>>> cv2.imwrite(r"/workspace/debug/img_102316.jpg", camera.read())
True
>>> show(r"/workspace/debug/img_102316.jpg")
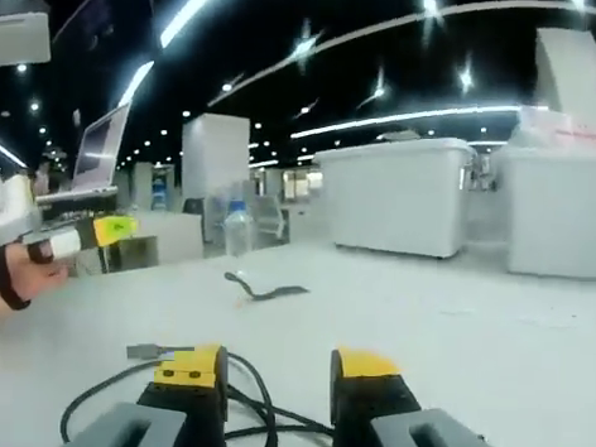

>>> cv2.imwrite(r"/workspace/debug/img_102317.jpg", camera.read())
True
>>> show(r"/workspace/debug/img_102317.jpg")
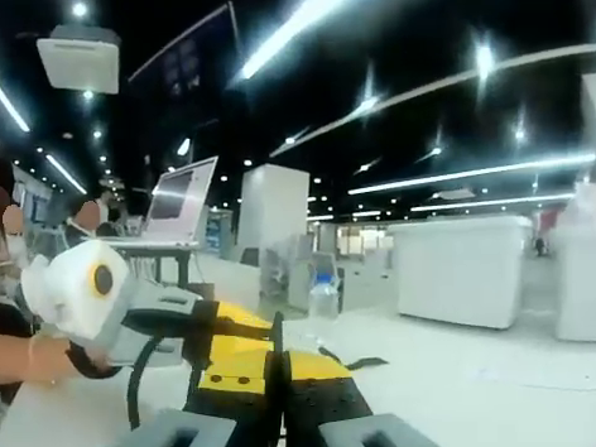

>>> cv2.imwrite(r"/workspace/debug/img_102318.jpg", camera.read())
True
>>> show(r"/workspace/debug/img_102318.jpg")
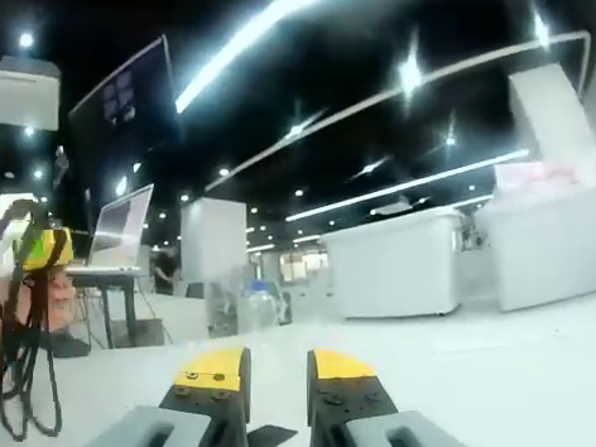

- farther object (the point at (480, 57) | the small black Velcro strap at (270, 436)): point at (480, 57)
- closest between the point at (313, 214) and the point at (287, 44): point at (287, 44)
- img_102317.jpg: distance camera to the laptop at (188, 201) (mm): 710
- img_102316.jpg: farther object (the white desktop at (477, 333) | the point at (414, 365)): white desktop at (477, 333)
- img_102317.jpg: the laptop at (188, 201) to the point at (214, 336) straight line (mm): 594
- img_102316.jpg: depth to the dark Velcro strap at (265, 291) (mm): 415
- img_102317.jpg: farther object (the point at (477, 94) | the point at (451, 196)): point at (451, 196)
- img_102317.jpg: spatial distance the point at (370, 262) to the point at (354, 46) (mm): 2483
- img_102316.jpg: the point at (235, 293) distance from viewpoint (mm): 401
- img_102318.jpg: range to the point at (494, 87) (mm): 2407
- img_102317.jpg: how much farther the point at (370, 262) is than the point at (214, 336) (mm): 2984
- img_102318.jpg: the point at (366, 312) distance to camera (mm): 746
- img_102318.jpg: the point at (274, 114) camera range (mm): 3231
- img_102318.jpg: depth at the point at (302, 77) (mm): 2656
